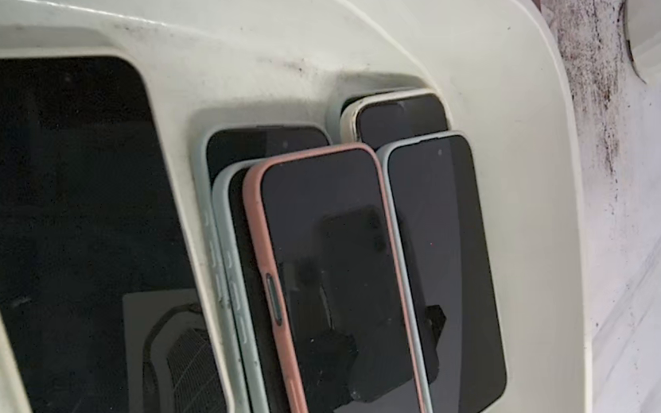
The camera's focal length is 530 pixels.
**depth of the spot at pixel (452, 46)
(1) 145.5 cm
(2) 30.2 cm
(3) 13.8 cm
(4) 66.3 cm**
(2) 30.2 cm

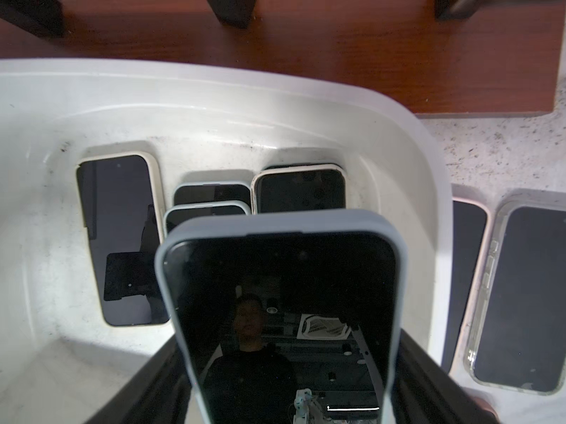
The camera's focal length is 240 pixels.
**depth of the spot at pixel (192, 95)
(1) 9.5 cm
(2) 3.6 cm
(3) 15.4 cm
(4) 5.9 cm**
(3) 15.4 cm

